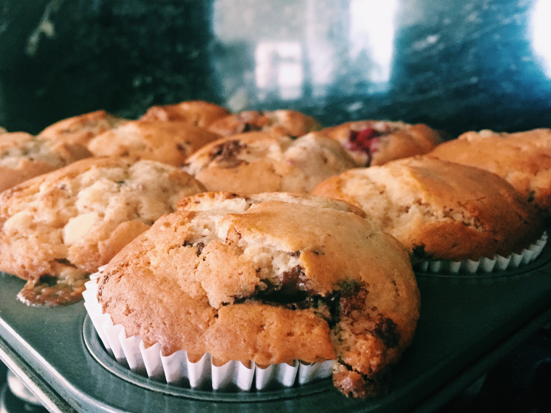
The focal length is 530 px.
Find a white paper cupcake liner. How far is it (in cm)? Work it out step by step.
Position in the image: (193, 369)
Opposite edges: (97, 332), (327, 377)
Apparent size = √((327 - 97)² + (377 - 332)²) = 234 px
Actual size ≈ 5.6 cm
Depth = focal length · actual size / apparent size = 530 · 5.6 / 234 = 12.7 cm
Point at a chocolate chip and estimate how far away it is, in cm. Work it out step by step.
Position in the image: (228, 154)
Opposite edges: (214, 161), (246, 145)
Apparent size = √((246 - 214)² + (161 - 145)²) = 36 px
Actual size ≈ 1.6 cm
Depth = focal length · actual size / apparent size = 530 · 1.6 / 36 = 23.6 cm
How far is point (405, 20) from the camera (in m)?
0.294
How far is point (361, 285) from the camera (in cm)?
13.2
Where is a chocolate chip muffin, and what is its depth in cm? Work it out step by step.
Position in the image: (269, 290)
Opposite edges: (103, 273), (417, 304)
Apparent size = √((417 - 103)² + (304 - 273)²) = 316 px
Actual size ≈ 7.8 cm
Depth = focal length · actual size / apparent size = 530 · 7.8 / 316 = 13.1 cm
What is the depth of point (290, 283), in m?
0.131
